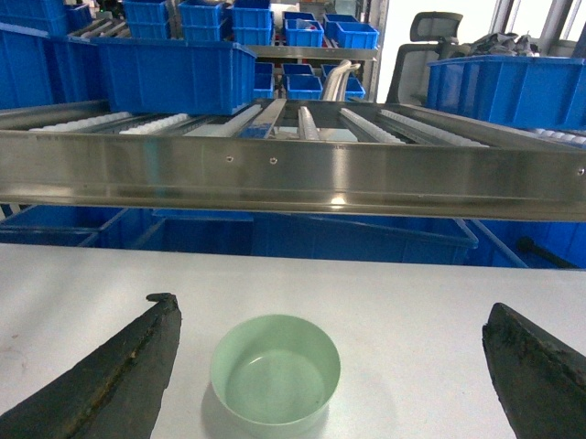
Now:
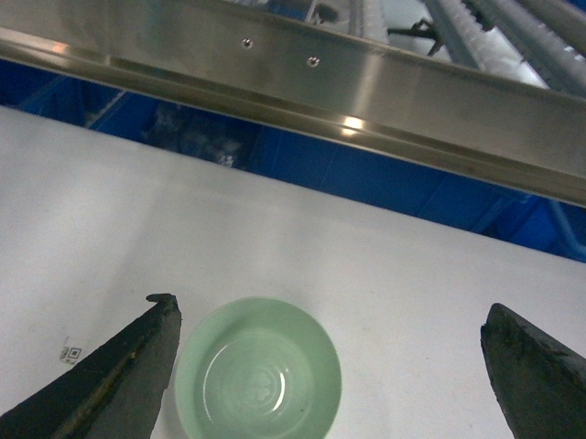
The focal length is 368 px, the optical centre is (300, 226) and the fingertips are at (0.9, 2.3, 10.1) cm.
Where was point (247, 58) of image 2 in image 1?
[232, 168]
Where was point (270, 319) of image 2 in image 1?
[279, 339]
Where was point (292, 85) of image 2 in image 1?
[268, 179]
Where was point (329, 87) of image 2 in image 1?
[295, 174]
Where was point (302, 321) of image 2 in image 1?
[306, 331]
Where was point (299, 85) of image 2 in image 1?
[273, 178]
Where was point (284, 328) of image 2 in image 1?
[291, 343]
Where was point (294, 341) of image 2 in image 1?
[301, 354]
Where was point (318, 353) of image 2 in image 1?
[321, 352]
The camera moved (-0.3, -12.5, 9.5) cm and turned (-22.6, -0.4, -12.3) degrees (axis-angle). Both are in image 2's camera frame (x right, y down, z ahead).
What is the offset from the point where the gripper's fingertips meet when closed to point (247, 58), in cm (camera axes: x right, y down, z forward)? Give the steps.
In image 1: (232, 168)
Lens distortion: small
Without the rotation = (232, 168) rotated by (22.6, 0.4, 12.3) degrees = (257, -15)
Parallax in y = -15 - 58 = -73 px
Pixels from centre = -15 - 226 = -241 px
Depth = (focal length * move down - pixels from centre * move ahead) / parallax = (368 * (-12.5) - (-241) * 9.5) / (-73) = (-4600 - (-2289.5)) / (-73) = -2310.5 / (-73) = 31.7 cm
Right of the camera: about -4.6 cm
Down from the camera: about -14.6 cm
From the fingertips = (right, down, depth) - fingertips = (-4.6, -14.6, 31.7) - (0.9, 2.3, 10.1) = (-5.5, -16.9, 21.6) cm
Would closing now pinch that exact spot? no
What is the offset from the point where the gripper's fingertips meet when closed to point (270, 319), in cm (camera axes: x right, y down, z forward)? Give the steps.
In image 1: (279, 339)
Lens distortion: small
Without the rotation = (279, 339) rotated by (22.6, 0.4, 12.3) degrees = (275, 185)
Parallax in y = 185 - 319 = -134 px
Pixels from centre = 185 - 226 = -41 px
Depth = (focal length * move down - pixels from centre * move ahead) / parallax = (368 * (-12.5) - (-41) * 9.5) / (-134) = (-4600 - (-389.5)) / (-134) = -4210.5 / (-134) = 31.4 cm
Right of the camera = (x - centre x) * depth / focal length = (270 - 300) * 31.4 / 368 = -2.6 cm
Down from the camera = (y - centre y) * depth / focal length = (319 - 226) * 31.4 / 368 = 7.9 cm
From the fingertips = (right, down, depth) - fingertips = (-2.6, 7.9, 31.4) - (0.9, 2.3, 10.1) = (-3.5, 5.6, 21.3) cm
Would closing now pinch that exact spot? no
